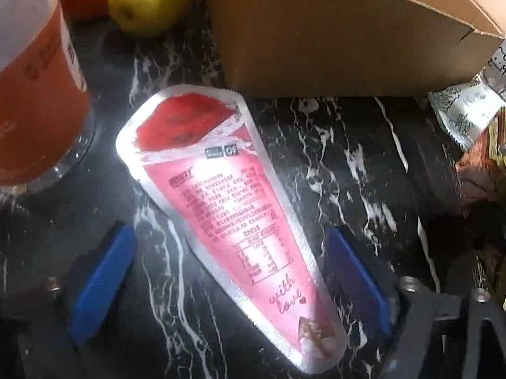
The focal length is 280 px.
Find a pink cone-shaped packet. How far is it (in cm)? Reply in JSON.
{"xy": [193, 147], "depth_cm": 13.4}
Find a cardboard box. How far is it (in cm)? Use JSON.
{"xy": [294, 30], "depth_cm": 11.9}
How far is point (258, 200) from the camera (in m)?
0.12
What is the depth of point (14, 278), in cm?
9.5
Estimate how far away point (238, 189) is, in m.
0.12
